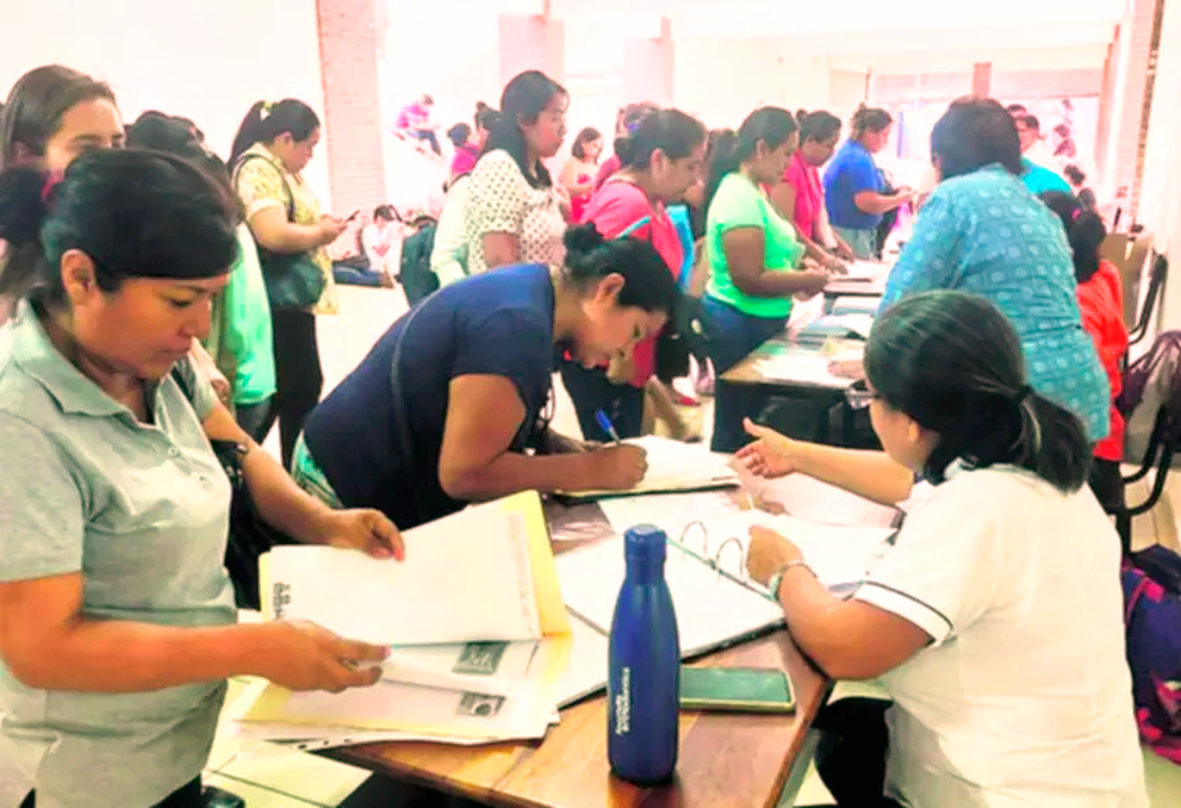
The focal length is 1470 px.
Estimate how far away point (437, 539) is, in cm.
194.6
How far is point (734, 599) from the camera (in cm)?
205.0
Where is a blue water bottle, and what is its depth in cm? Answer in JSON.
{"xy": [642, 665], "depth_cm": 161.4}
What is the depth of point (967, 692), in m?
1.857
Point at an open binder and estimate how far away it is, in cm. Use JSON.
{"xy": [718, 577], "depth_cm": 211.3}
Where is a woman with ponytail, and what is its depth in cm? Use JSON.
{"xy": [485, 387], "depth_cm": 217.1}
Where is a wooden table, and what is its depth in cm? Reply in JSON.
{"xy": [583, 749], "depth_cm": 172.4}
